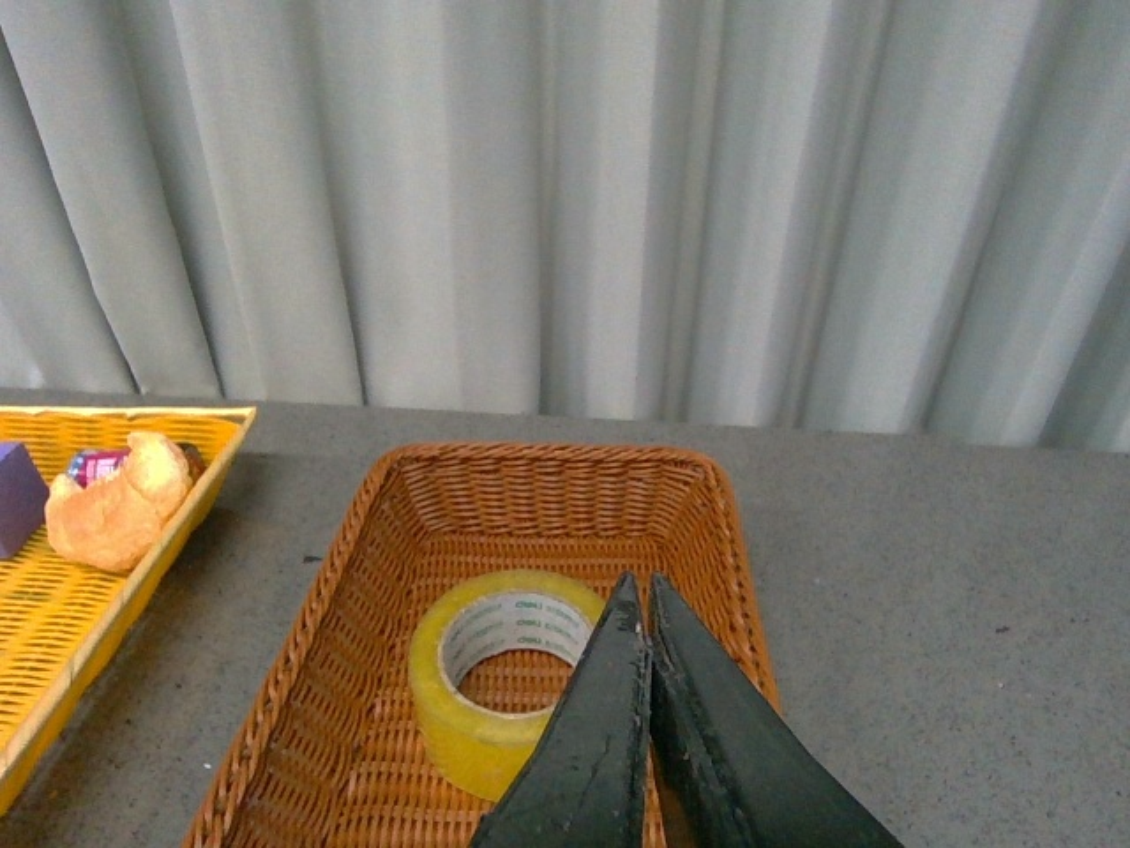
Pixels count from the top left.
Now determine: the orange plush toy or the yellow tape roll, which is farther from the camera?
orange plush toy
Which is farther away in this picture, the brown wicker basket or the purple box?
purple box
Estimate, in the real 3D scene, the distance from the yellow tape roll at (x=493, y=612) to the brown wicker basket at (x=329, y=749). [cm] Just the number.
10.6
